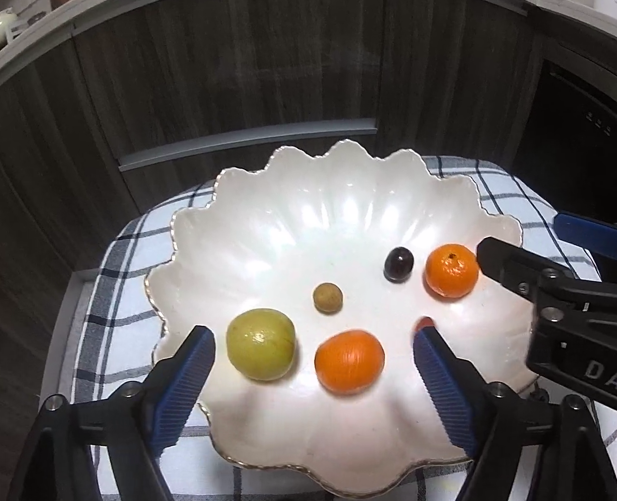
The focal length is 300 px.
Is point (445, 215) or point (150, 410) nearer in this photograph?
point (150, 410)

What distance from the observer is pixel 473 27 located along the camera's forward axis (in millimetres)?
408

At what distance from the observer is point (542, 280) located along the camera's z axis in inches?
3.29

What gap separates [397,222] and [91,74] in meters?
0.614

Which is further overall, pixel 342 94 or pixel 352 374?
pixel 342 94

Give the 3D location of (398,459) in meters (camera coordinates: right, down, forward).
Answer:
(0.046, 0.109, 0.121)

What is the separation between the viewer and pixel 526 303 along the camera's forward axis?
16.8cm

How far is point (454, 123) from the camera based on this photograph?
0.593 m

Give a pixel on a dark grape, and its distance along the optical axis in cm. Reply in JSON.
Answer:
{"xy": [398, 264], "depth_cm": 23.5}

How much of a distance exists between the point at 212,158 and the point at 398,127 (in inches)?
16.23

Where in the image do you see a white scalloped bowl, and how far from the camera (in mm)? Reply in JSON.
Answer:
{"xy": [269, 212], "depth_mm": 276}

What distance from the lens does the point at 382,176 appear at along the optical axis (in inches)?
11.06

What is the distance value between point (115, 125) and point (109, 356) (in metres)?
0.507

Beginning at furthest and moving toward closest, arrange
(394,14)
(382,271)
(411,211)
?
(394,14) > (411,211) > (382,271)

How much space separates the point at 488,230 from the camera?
8.82 inches

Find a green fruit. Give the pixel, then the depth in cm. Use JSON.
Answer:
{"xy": [261, 342], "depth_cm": 17.0}

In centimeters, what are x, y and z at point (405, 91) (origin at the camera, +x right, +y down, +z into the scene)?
(19.9, -33.2, 53.0)

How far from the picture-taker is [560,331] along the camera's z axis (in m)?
0.061

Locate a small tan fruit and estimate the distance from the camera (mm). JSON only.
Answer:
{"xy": [328, 298], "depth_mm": 220}

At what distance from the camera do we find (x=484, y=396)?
62 millimetres

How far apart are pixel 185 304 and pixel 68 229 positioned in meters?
0.771
